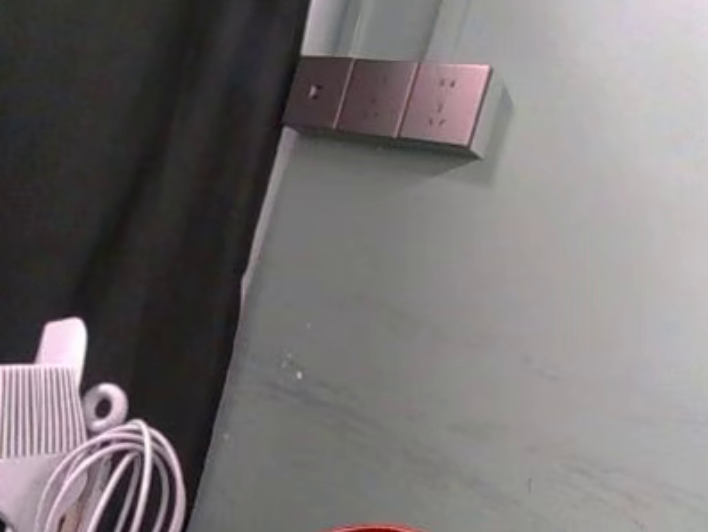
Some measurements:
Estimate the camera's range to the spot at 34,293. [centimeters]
around 77.6 centimeters

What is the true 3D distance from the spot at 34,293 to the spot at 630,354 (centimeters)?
around 62.9 centimeters

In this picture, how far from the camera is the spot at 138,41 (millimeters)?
around 784 millimeters

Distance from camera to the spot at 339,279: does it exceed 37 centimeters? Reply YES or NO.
YES

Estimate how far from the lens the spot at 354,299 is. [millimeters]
around 825 millimeters

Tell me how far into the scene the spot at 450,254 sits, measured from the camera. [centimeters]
around 76.6 centimeters

